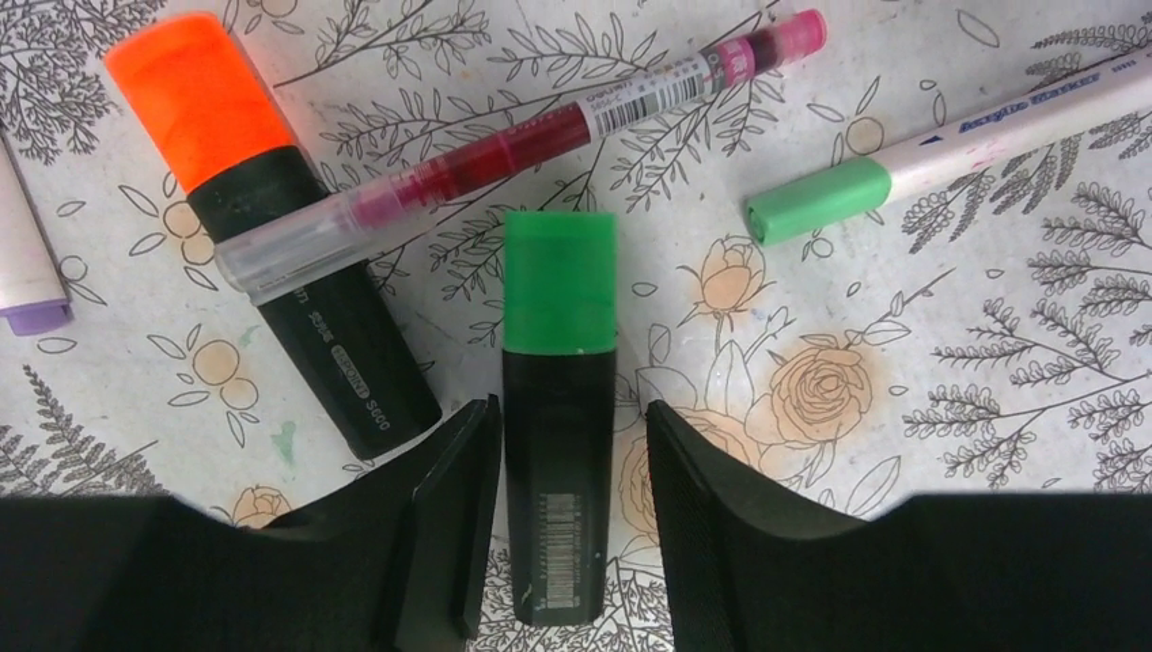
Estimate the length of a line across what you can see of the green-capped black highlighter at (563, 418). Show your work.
Actual size ≈ 2.3 cm
Edges: (506, 418), (612, 419)
Size in the image = √((612 − 506)² + (419 − 418)²) = 106 px
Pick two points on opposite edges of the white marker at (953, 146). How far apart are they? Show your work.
Actual size ≈ 1.2 cm
Edges: (946, 126), (964, 174)
Size in the image = √((964 − 946)² + (174 − 126)²) = 51 px
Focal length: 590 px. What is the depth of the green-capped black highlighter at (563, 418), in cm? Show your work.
Distance = focal length × actual size ÷ size in the image = 590 × 2.3 ÷ 106 = 12.8 cm
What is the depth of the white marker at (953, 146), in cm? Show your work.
Distance = focal length × actual size ÷ size in the image = 590 × 1.2 ÷ 51 = 13.9 cm
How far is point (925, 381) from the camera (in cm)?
15.1
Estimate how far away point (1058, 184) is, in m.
0.143
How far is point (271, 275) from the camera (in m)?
0.123
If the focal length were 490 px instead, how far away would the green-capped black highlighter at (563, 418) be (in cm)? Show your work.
Distance = focal length × actual size ÷ size in the image = 490 × 2.3 ÷ 106 = 10.6 cm
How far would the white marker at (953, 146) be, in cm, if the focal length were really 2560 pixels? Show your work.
Distance = focal length × actual size ÷ size in the image = 2560 × 1.2 ÷ 51 = 60.2 cm
